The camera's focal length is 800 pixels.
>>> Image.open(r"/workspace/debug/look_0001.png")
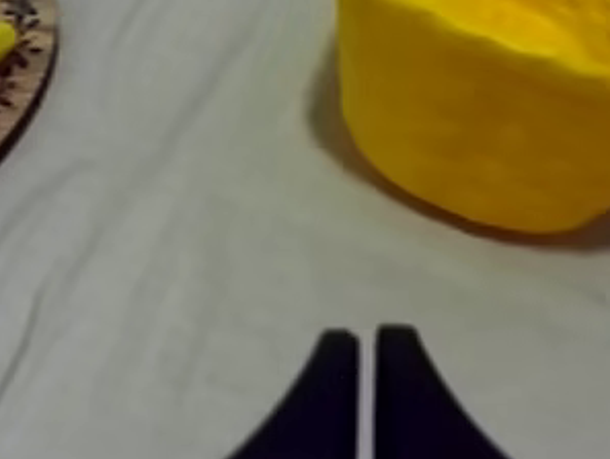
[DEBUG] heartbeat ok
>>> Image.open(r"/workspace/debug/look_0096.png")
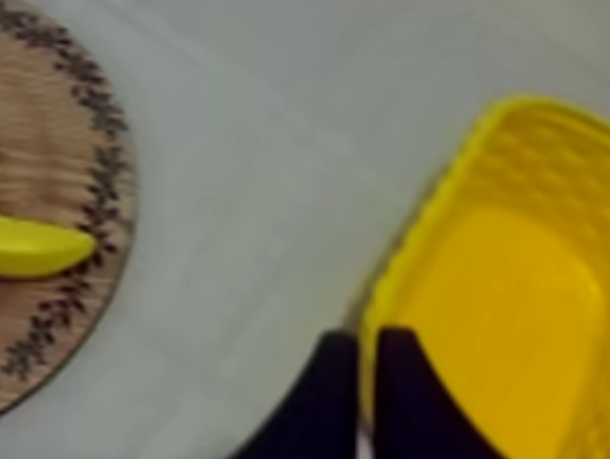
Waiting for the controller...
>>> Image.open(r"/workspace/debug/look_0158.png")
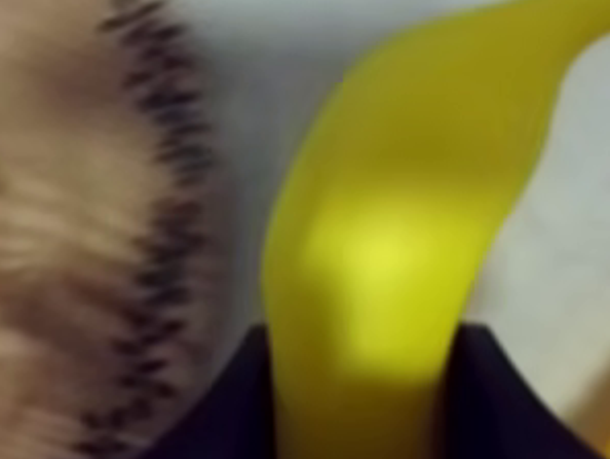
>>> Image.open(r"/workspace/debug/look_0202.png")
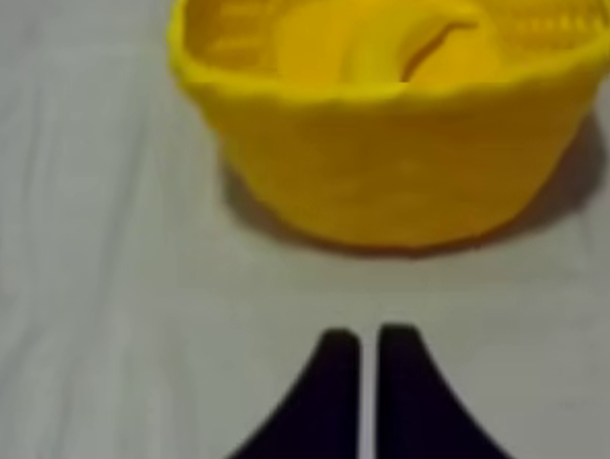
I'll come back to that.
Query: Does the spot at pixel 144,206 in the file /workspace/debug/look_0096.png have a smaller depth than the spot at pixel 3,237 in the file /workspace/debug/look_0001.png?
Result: Nope
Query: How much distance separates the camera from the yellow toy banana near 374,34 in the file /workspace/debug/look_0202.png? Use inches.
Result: ~17.1 inches
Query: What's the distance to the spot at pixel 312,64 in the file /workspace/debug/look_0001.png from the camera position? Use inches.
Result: ~15.9 inches
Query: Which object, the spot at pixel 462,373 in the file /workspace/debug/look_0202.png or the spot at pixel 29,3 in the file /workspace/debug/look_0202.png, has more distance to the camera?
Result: The spot at pixel 29,3 in the file /workspace/debug/look_0202.png
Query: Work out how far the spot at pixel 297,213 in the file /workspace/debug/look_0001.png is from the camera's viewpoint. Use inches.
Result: ~13.4 inches
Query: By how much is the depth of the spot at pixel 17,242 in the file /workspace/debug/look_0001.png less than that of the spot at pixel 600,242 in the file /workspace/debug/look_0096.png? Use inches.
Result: 7.1 inches
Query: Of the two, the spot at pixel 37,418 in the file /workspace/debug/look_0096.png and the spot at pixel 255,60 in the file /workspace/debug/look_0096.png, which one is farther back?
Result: The spot at pixel 255,60 in the file /workspace/debug/look_0096.png
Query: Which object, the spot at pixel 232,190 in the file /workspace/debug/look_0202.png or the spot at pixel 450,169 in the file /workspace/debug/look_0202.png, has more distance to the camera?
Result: The spot at pixel 232,190 in the file /workspace/debug/look_0202.png
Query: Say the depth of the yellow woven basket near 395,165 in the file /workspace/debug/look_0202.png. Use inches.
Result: ~11.4 inches
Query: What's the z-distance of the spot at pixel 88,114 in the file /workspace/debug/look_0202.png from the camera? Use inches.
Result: ~16.7 inches
